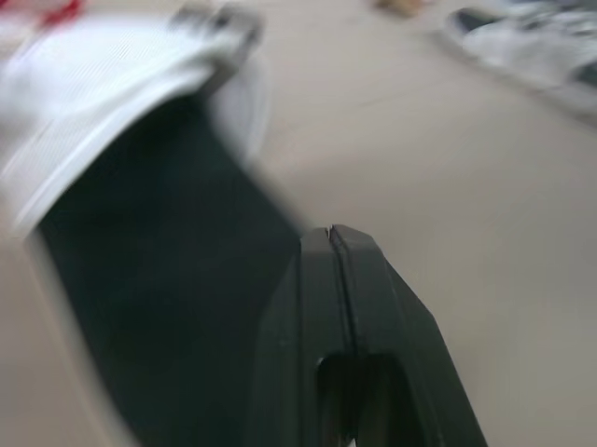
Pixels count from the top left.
Is it the case that point column 568, row 64 is closer to the camera than point column 150, row 86? no
Is it the case that point column 362, row 254 is closer to the camera than point column 230, row 47? yes
Is it the case that point column 546, row 39 is closer to the camera than point column 451, row 27? yes
How far apart, point to point, are point column 546, row 39 and point column 230, row 47? about 331 millimetres
900 millimetres — is point column 465, row 20 closer than that to the camera? yes
